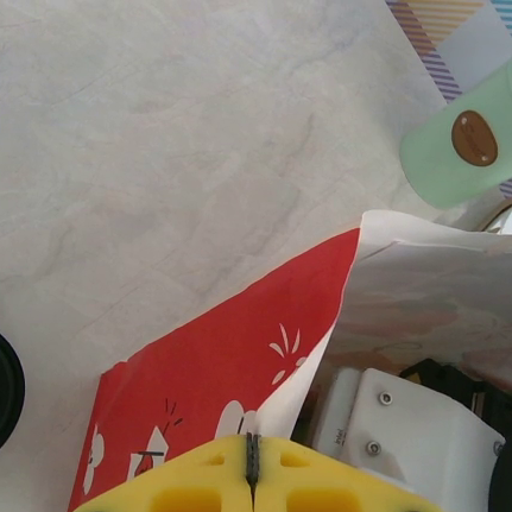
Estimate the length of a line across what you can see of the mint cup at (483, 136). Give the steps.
Real span ~ 9.7 cm
Opposite edges: (459, 97), (509, 178)
Apparent span = sqrt((509 - 459)**2 + (178 - 97)**2) = 95 px
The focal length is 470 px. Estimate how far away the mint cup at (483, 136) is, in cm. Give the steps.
Depth = focal length * real span / apparent span = 470 * 9.7 / 95 = 48.0 cm
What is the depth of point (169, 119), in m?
0.400
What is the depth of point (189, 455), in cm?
8.1
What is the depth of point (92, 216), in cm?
34.4
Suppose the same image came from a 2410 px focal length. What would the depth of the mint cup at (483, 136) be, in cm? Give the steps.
Depth = focal length * real span / apparent span = 2410 * 9.7 / 95 = 246.1 cm
